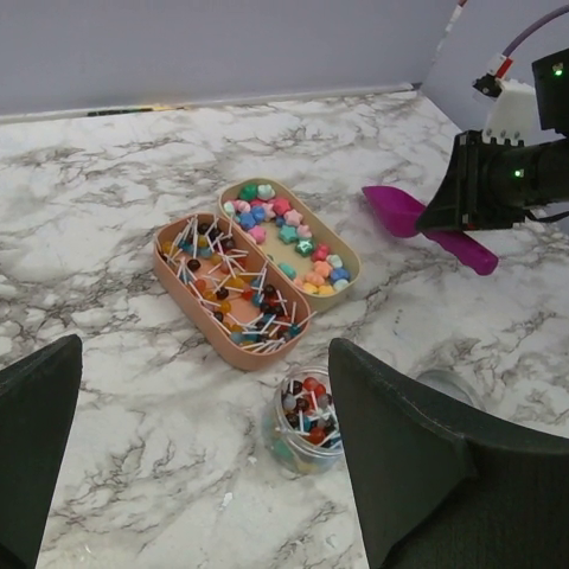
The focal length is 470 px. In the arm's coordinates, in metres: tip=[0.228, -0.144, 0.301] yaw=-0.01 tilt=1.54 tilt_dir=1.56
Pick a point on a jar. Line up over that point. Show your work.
Jar: at (301, 456)
Spot straight below the gripper: (155, 530)
Error right in the picture ≈ 0.116 m
Error up in the picture ≈ 0.054 m
Picture right, in the arm's axes = (cos(yaw), sin(yaw)) = (cos(-0.01), sin(-0.01)) = (1.000, -0.010)
Picture up, in the arm's axes = (-sin(yaw), cos(yaw)) = (0.010, 1.000)
Move = error right * picture right + error up * picture up = 0.116 * (1.000, -0.010) + 0.054 * (0.010, 1.000) = (0.117, 0.053) m
Goal = tip + move = (0.228, -0.144) + (0.117, 0.053) = (0.345, -0.091) m
Distance to move = sqrt(0.117^2 + 0.053^2) = 0.128 m
Lined up to begin with (within 0.02 m)? 0.128 >= 0.02, so no
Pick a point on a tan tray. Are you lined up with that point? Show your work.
Tan tray: at (283, 254)
Spot straight below the gripper: (155, 530)
Error right in the picture ≈ 0.128 m
Error up in the picture ≈ 0.311 m
Picture right, in the arm's axes = (cos(yaw), sin(yaw)) = (cos(-0.01), sin(-0.01)) = (1.000, -0.010)
Picture up, in the arm's axes = (-sin(yaw), cos(yaw)) = (0.010, 1.000)
Move = error right * picture right + error up * picture up = 0.128 * (1.000, -0.010) + 0.311 * (0.010, 1.000) = (0.131, 0.310) m
Goal = tip + move = (0.228, -0.144) + (0.131, 0.310) = (0.359, 0.166) m
Distance to move = sqrt(0.131^2 + 0.310^2) = 0.337 m
Lined up (within 0.02 m)? 0.337 >= 0.02, so no
